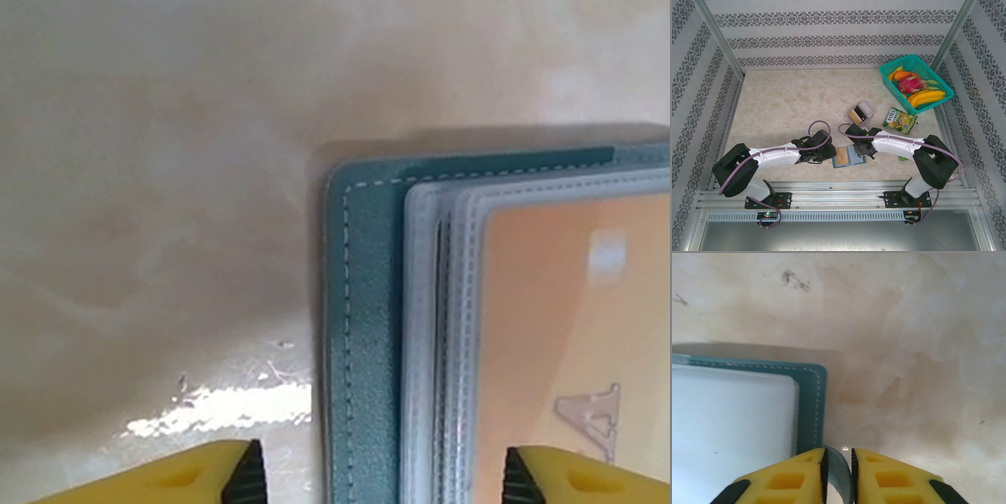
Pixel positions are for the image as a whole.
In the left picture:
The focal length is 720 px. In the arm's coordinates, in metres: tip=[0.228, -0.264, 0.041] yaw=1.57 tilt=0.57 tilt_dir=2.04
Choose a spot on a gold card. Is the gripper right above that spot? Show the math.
Gold card: at (593, 383)
Where the gripper would land: (298, 393)
Error right in the picture ≈ 0.051 m
Error up in the picture ≈ -0.004 m
Picture right, in the arm's axes = (cos(yaw), sin(yaw)) = (cos(1.57), sin(1.57)) = (0.001, 1.000)
Picture up, in the arm's axes = (-sin(yaw), cos(yaw)) = (-1.000, 0.001)
Move = error right × picture right + error up × picture up = 0.051 × (0.001, 1.000) + (-0.004) × (-1.000, 0.001) = (0.004, 0.051) m
New position = tip + move = (0.228, -0.264) + (0.004, 0.051) = (0.232, -0.213) m
Distance to move = √(0.004² + 0.051²) = 0.051 m
Lined up (within 0.02 m)? 0.051 ≥ 0.02, so no
